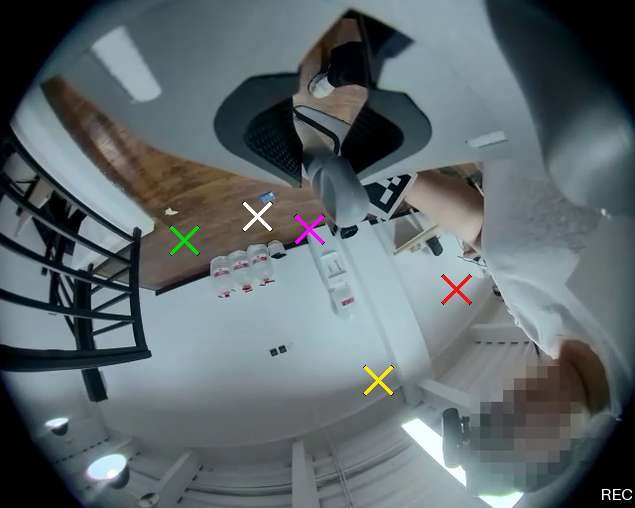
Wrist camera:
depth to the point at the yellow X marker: 5.6 ft
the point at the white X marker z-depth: 4.5 ft
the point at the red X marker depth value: 7.4 ft
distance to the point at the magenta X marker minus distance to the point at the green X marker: 2.8 ft
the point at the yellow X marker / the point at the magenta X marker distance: 7.7 ft
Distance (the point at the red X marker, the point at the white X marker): 11.4 ft
